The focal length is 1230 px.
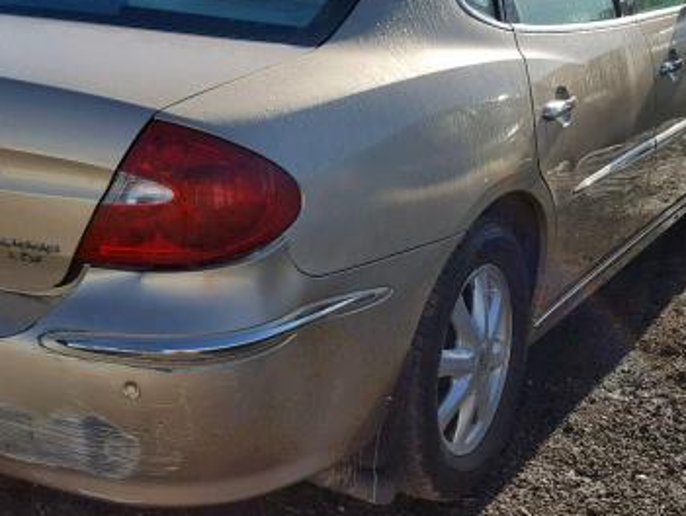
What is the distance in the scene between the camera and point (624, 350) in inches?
163

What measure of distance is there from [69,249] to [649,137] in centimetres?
227

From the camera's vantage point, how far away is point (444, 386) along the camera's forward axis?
301 cm

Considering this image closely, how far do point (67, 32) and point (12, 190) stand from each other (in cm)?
56

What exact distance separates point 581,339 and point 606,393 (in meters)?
0.45

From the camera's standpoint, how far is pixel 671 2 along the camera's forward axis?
4285 mm

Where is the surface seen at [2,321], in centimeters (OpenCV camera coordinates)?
(-64, 12, 229)

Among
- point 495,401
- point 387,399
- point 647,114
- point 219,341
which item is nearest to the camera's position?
point 219,341

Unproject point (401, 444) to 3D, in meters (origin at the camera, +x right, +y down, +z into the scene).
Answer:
(0.13, 0.42, 2.80)

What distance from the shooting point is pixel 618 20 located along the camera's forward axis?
3769 millimetres

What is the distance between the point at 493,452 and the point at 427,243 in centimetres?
82

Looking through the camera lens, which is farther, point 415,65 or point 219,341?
point 415,65

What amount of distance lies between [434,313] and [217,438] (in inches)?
25.8

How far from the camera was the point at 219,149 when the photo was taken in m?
2.24

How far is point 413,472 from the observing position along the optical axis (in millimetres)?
2865

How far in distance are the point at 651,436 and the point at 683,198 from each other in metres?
1.29

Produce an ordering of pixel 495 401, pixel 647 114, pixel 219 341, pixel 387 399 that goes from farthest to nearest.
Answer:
pixel 647 114 → pixel 495 401 → pixel 387 399 → pixel 219 341

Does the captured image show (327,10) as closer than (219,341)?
No

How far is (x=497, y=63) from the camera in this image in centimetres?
298

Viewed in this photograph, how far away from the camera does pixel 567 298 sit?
3.60 meters

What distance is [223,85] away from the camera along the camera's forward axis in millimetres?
2378

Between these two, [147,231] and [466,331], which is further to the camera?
[466,331]

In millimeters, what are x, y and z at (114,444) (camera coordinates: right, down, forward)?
(-428, 350, 2291)
